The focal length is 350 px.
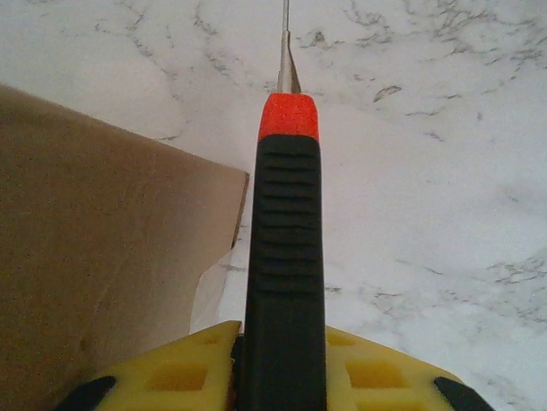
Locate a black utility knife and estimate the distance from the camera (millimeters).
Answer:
[283,257], 69 millimeters

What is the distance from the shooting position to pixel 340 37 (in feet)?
0.594

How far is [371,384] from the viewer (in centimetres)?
7.2

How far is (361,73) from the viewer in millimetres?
182

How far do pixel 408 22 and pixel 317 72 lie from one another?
0.169 ft

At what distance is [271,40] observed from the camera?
184 millimetres

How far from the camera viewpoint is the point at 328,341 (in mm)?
81

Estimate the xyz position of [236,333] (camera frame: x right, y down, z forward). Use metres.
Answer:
(-0.009, 0.030, 0.084)

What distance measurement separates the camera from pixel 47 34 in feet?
0.632

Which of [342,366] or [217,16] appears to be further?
[217,16]

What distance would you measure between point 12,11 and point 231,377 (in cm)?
23.2

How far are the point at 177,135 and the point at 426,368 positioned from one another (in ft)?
0.535

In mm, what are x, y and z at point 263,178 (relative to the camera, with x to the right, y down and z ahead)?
(-2, -6, 75)

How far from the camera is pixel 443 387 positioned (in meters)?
0.062

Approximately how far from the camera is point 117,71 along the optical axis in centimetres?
19.1

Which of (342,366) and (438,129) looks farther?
(438,129)

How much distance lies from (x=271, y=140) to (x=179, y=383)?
0.055 m
